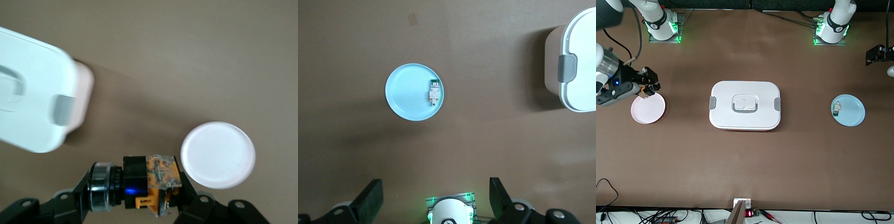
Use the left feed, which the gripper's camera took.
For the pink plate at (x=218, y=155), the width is 0.193 m.
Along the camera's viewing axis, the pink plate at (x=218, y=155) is 0.493 m out.
